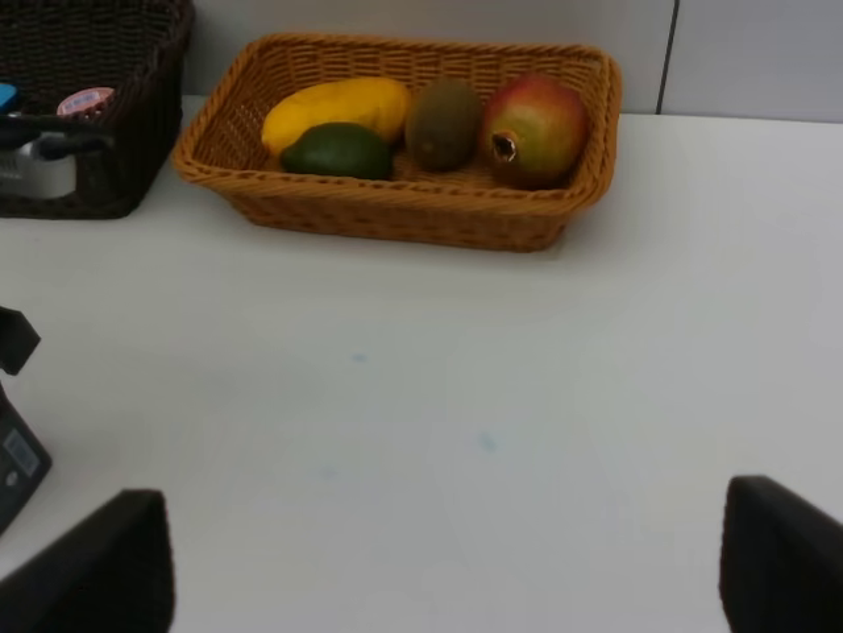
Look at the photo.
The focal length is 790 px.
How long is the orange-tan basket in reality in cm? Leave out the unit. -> 29.9
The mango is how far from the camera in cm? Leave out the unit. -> 60.8
